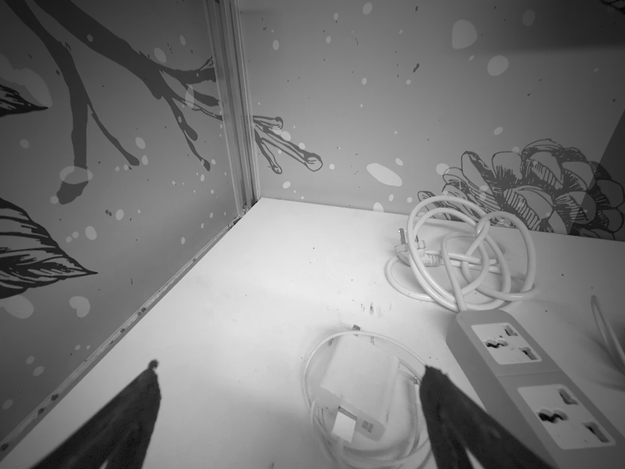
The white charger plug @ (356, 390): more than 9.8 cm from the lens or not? Yes.
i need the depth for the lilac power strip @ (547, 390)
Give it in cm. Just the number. 20.0
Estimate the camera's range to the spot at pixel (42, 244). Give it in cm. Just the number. 23.0
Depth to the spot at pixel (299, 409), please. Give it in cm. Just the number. 20.9
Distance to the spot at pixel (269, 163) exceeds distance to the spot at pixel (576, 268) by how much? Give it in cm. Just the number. 17.7
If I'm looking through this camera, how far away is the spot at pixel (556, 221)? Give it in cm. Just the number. 44.8
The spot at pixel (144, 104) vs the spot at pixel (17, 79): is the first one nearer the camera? No.
